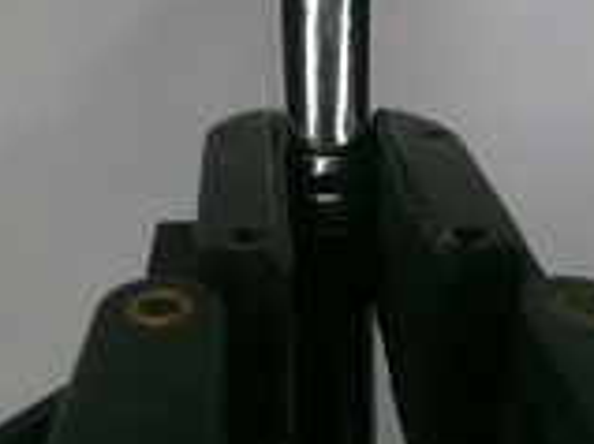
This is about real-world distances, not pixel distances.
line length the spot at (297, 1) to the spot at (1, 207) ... 3.2 inches.
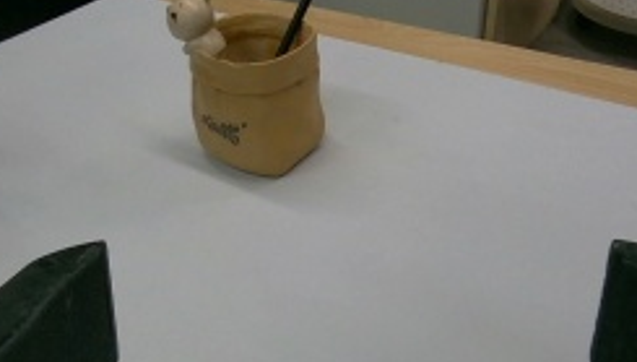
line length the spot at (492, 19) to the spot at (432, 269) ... 54.6 inches.
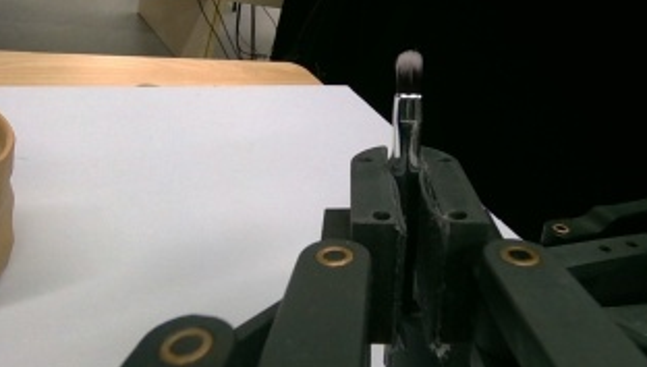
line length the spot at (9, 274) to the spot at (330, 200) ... 9.0 inches.
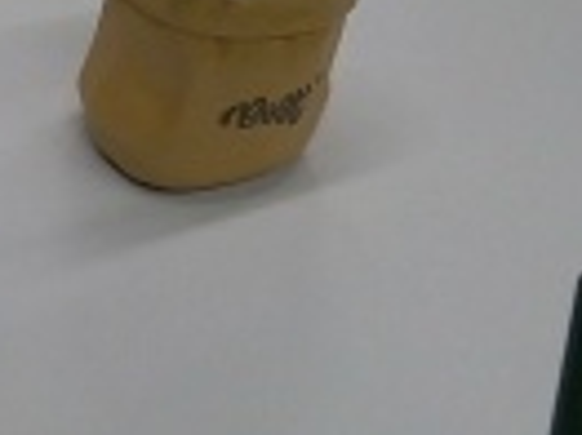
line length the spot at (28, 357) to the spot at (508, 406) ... 5.3 inches.
